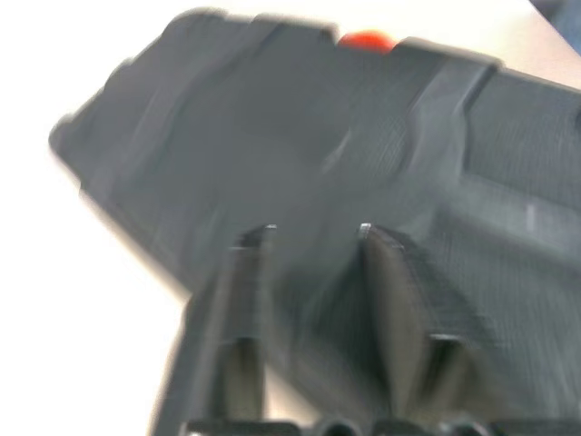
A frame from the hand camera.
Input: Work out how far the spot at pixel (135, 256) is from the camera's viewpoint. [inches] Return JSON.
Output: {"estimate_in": 6.1}
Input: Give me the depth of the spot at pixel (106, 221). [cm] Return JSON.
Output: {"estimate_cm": 18.6}
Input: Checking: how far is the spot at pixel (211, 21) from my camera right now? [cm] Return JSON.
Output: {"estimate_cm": 25.5}
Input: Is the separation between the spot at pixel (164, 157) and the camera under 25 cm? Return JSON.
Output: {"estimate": true}
